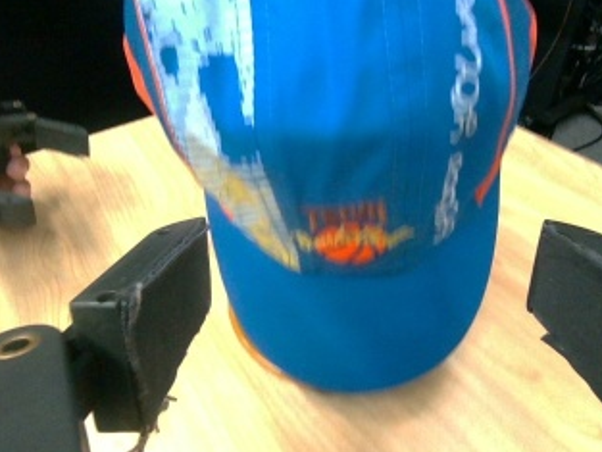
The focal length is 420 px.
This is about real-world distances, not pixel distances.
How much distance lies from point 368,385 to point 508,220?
21.6cm

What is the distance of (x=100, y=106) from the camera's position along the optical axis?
121.5cm

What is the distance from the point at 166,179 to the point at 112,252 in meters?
0.102

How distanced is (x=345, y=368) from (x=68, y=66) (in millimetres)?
1196

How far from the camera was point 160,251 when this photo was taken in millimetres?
82

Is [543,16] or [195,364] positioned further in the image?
[543,16]

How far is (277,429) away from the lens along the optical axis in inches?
9.41

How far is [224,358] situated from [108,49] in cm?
110.4

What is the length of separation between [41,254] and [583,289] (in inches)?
15.30

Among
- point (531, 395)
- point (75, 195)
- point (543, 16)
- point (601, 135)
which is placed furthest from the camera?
point (601, 135)

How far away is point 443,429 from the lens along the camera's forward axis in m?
0.231

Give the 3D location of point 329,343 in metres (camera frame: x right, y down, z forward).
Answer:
(0.015, 0.059, 0.209)

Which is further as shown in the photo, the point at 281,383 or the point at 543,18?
the point at 543,18

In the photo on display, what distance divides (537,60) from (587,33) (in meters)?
0.336

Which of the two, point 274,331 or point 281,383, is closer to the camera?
point 274,331

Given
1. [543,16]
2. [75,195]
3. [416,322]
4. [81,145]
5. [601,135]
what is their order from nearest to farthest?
1. [416,322]
2. [81,145]
3. [75,195]
4. [543,16]
5. [601,135]

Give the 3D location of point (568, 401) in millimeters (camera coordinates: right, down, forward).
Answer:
(158, 104, 237)

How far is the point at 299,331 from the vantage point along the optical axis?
211 millimetres

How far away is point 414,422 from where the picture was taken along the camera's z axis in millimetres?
236

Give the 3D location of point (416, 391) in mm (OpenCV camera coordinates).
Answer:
(70, 100, 249)

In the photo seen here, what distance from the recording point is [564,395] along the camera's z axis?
0.785ft

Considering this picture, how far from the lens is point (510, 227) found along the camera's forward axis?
0.345 meters

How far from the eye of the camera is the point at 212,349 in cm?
28.0
